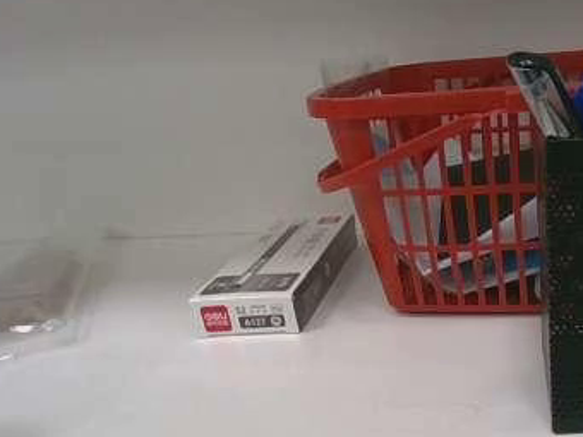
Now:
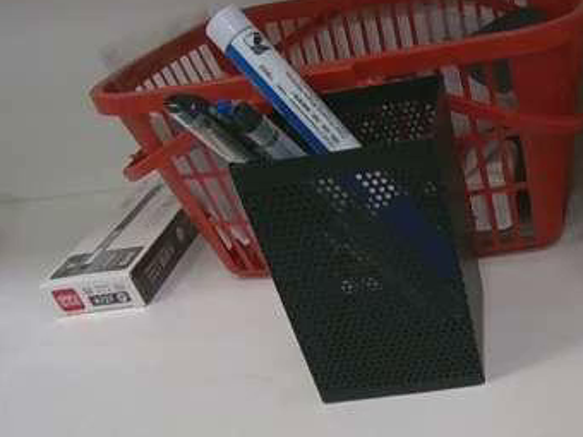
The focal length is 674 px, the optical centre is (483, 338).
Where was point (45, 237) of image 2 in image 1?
[163, 268]
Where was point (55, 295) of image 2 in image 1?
[203, 312]
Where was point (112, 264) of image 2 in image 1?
[268, 286]
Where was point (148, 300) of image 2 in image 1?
[301, 327]
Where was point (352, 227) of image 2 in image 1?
out of view
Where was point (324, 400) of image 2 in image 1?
[557, 430]
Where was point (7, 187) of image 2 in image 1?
[118, 222]
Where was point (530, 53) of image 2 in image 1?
out of view
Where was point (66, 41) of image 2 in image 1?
[223, 81]
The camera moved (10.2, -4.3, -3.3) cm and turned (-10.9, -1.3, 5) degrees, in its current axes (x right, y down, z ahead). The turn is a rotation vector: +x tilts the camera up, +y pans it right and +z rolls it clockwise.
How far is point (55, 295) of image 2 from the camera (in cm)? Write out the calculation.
In image 1: (203, 312)
Lens distortion: small
Without the rotation = (203, 312) rotated by (10.9, 1.3, -5) degrees = (208, 207)
Disparity in x = 208 - 55 = 153 px
Pixels from centre = 208 - 483 = -275 px
Depth = (focal length · move right - pixels from centre · move ahead) / disparity = (674 · 10.2 - (-275) · (-3.3)) / 153 = (6874.8 - 907.5) / 153 = 5967.3 / 153 = 39.0 cm
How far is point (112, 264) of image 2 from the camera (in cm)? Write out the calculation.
In image 1: (268, 286)
Lens distortion: small
Without the rotation = (268, 286) rotated by (10.9, 1.3, -5) degrees = (269, 174)
Disparity in x = 269 - 112 = 157 px
Pixels from centre = 269 - 483 = -214 px
Depth = (focal length · move right - pixels from centre · move ahead) / disparity = (674 · 10.2 - (-214) · (-3.3)) / 157 = (6874.8 - 706.2) / 157 = 6168.6 / 157 = 39.3 cm
